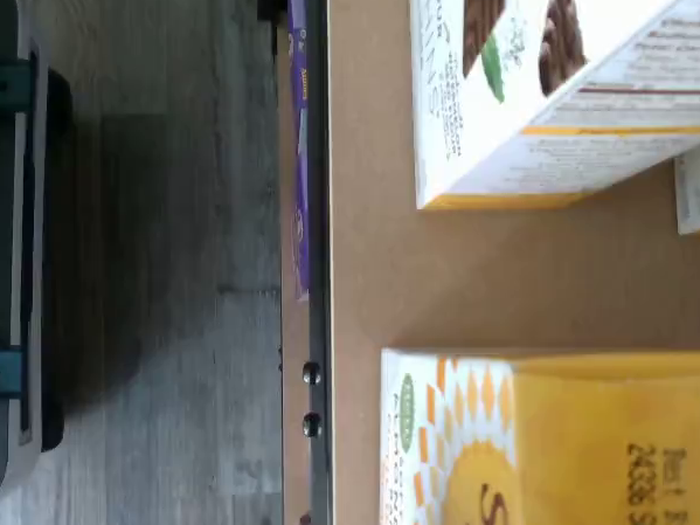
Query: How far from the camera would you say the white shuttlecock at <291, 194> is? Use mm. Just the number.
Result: not in this picture
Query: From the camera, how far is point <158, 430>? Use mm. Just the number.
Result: 910
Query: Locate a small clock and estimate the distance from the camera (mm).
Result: not in frame
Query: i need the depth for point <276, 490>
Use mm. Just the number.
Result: 920
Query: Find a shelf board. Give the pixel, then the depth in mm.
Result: <478, 273>, 240 mm
